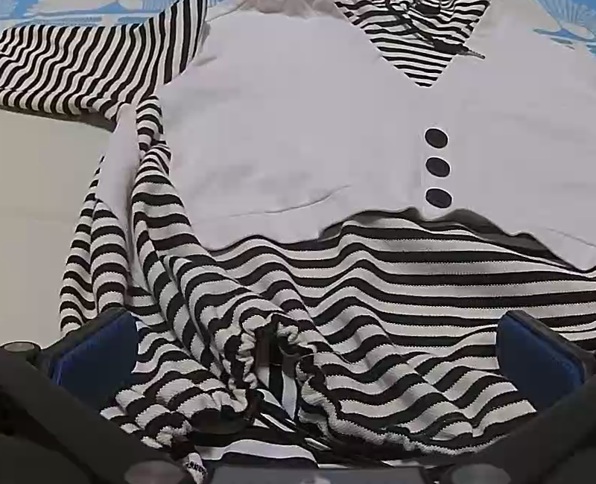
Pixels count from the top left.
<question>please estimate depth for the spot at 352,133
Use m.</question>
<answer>Its depth is about 0.467 m.</answer>
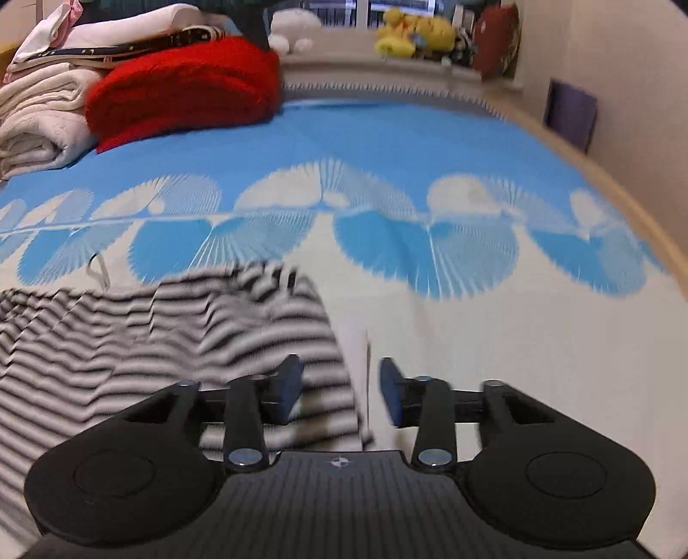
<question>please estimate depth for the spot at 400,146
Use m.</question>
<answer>Its depth is about 0.652 m.</answer>
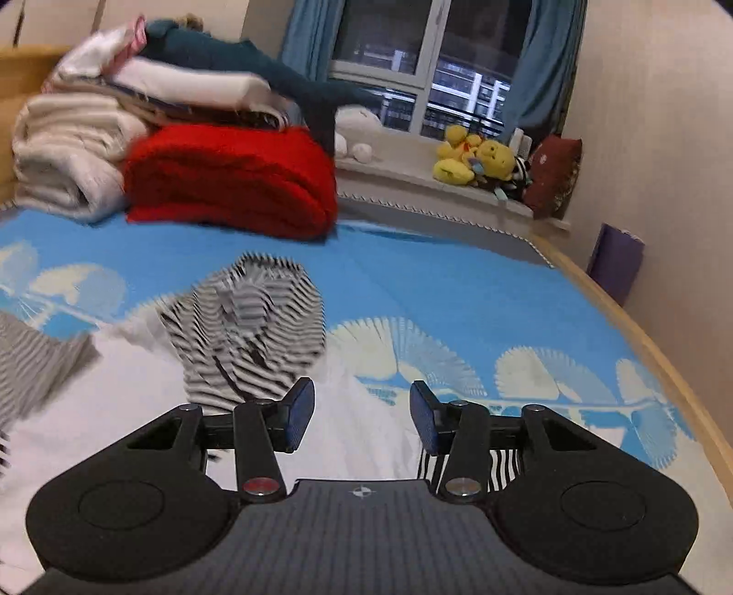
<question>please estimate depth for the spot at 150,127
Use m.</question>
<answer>Its depth is about 0.720 m.</answer>
